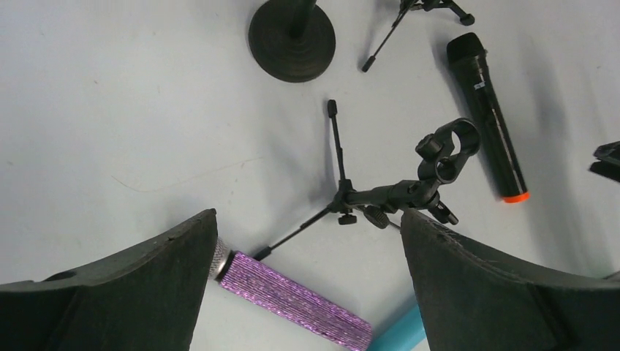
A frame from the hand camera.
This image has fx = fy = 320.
To line the gripper up with the black microphone at [466, 50], it needs to move 0.207 meters right.
In the photo, the low tripod at [411, 194] is found to the right of the gripper.
The fingertips would draw even with the low tripod at [411, 194] after a forward move of 0.048 meters.
